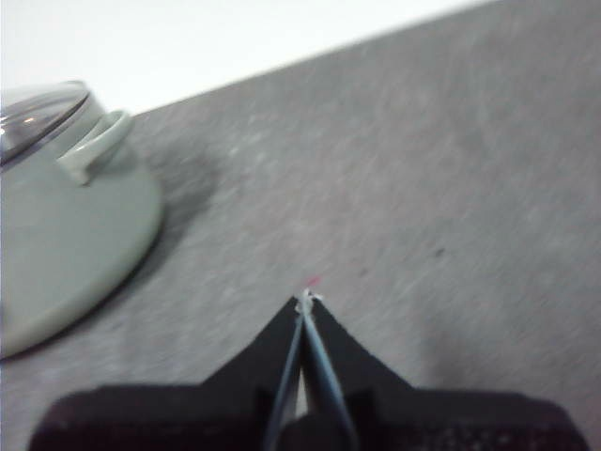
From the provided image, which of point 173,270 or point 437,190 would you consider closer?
point 437,190

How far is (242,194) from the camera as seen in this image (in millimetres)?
428

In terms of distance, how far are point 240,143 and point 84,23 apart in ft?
1.25

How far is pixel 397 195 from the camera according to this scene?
0.35 meters

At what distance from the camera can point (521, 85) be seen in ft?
1.36

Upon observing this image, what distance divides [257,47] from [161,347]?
54.7 cm

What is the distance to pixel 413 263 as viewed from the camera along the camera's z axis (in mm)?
286

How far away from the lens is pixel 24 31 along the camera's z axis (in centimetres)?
68.2

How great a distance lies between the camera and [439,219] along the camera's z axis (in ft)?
1.02

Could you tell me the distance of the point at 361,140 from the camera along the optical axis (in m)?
0.43

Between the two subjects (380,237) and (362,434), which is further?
(380,237)

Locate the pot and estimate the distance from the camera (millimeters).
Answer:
(67, 217), 306 millimeters

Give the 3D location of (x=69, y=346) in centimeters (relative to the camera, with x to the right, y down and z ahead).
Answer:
(-18.7, 9.6, 33.4)

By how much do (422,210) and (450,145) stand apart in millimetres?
90

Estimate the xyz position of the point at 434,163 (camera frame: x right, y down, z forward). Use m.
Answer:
(0.108, -0.053, 0.364)

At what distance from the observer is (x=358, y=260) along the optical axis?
0.997ft

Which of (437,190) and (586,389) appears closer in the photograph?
(586,389)

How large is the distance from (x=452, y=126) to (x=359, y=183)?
0.354 feet
